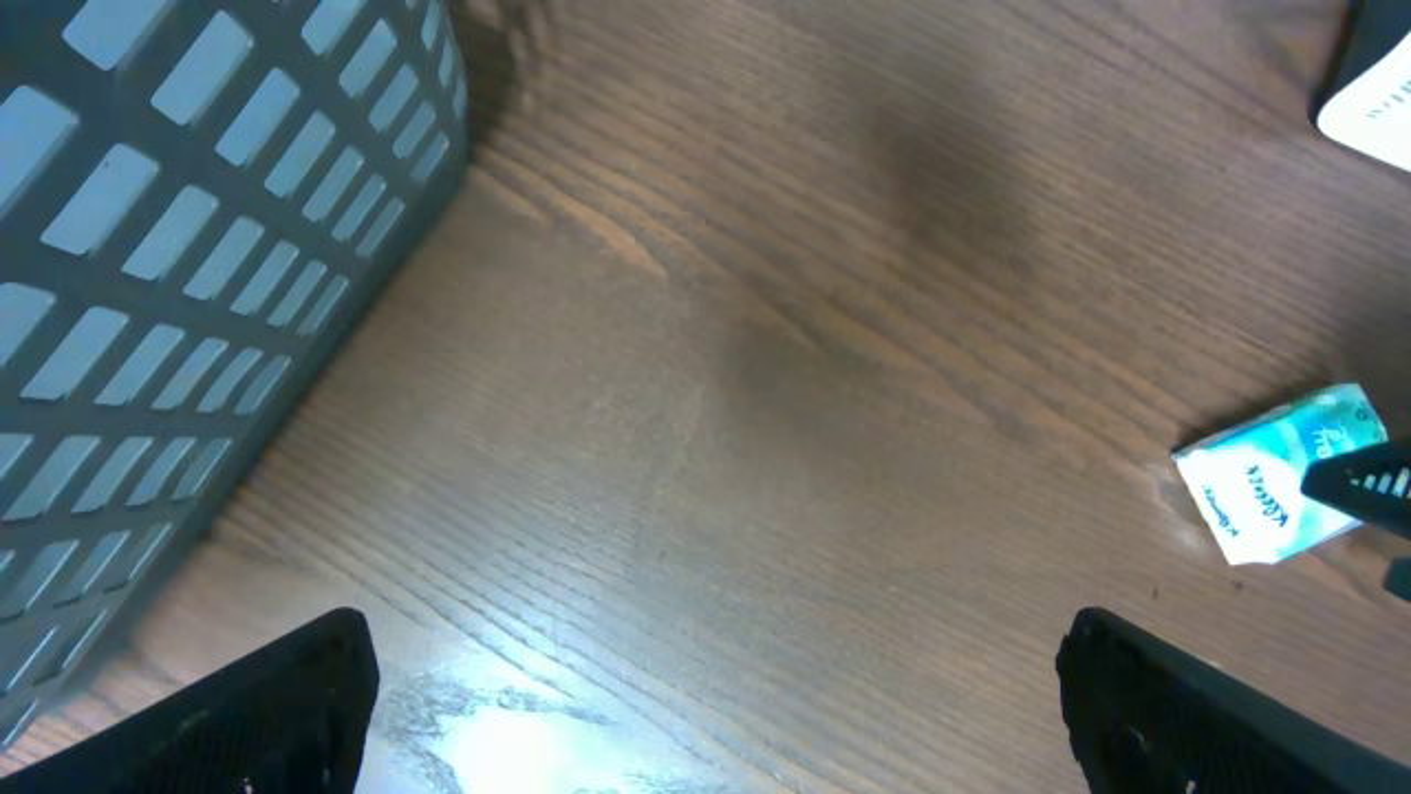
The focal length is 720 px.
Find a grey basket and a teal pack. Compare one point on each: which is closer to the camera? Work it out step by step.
Grey basket: at (232, 133), depth ~ 17.7 cm
Teal pack: at (1242, 470), depth ~ 30.1 cm
Compare the depths: 17.7 < 30.1
Answer: grey basket
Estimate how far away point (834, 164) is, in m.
0.338
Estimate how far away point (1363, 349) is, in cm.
33.1
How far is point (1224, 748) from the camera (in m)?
0.065
